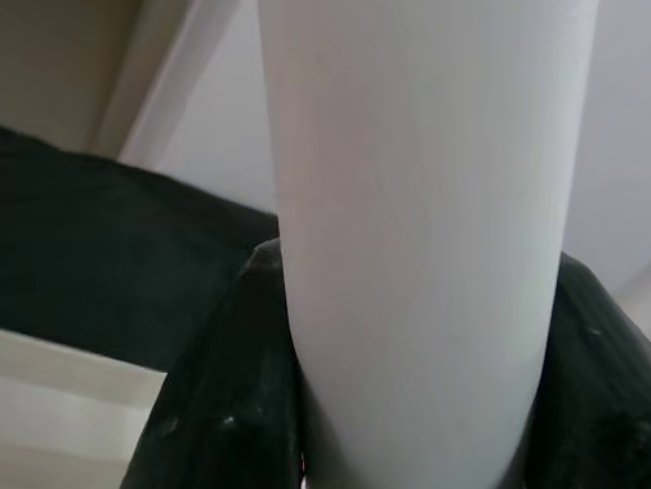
For the log: distance between pixel (524, 431) and pixel (466, 296) (mm)? Digits only. 22
Are the camera and pixel (553, 453) separated by more than 30 millimetres? yep
Pixel (324, 465) is less than 100 millimetres from camera, true? yep
Depth reading at pixel (293, 382) (mm)? Digits only. 63
how far away is pixel (324, 465) from pixel (512, 423)
Answer in mm. Digits only. 24
need distance pixel (553, 453) to pixel (249, 290)
Answer in mm. Digits only. 42
How far does pixel (512, 423) lie from the point of view of this shot (mm)? Digits only. 62
Estimate the distance from the camera to pixel (466, 296). Answer in mm. Digits only. 54
